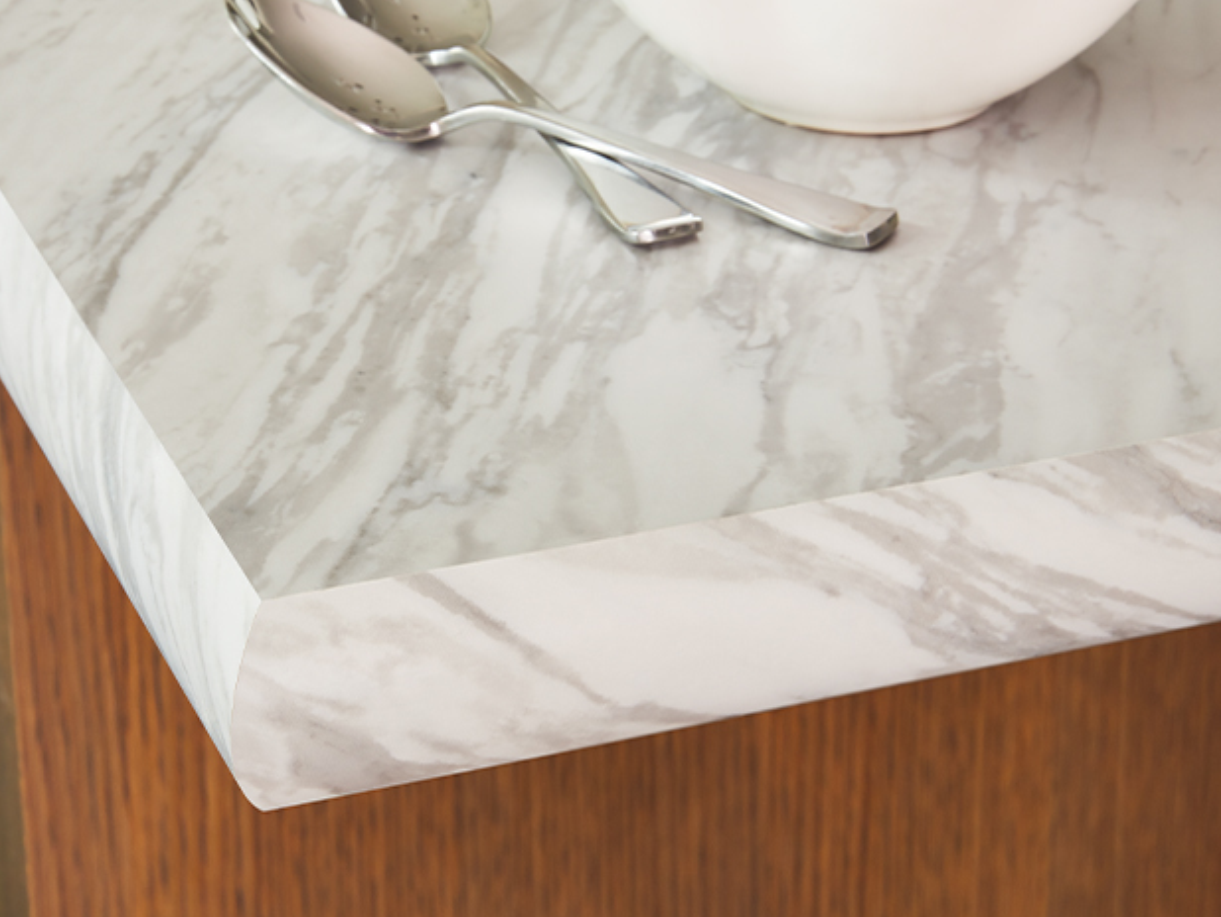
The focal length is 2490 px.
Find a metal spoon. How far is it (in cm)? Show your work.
Location: (421, 117)
Opposite edges: (232, 22), (884, 236)
Span in pixels = sqrt((884 - 232)**2 + (236 - 22)**2) = 686 px
Real span ~ 16.9 cm
Depth = focal length * real span / span in pixels = 2490 * 16.9 / 686 = 61.3 cm
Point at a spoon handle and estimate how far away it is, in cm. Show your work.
Location: (708, 176)
Opposite edges: (451, 113), (890, 232)
Span in pixels = sqrt((890 - 451)**2 + (232 - 113)**2) = 455 px
Real span ~ 10.5 cm
Depth = focal length * real span / span in pixels = 2490 * 10.5 / 455 = 57.5 cm
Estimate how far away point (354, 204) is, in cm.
58.5
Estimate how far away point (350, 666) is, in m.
0.480
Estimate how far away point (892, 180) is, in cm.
60.0
